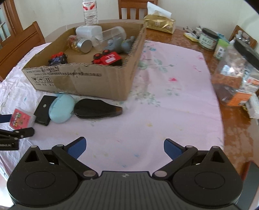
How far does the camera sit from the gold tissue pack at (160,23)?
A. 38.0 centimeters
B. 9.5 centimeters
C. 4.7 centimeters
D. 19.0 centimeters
A
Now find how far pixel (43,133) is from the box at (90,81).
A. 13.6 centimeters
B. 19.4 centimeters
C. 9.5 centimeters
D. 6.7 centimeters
A
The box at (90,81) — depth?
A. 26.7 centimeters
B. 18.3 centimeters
B
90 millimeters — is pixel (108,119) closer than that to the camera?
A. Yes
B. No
B
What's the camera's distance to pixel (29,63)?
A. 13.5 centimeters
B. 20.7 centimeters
B
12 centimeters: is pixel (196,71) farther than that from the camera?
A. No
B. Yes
B
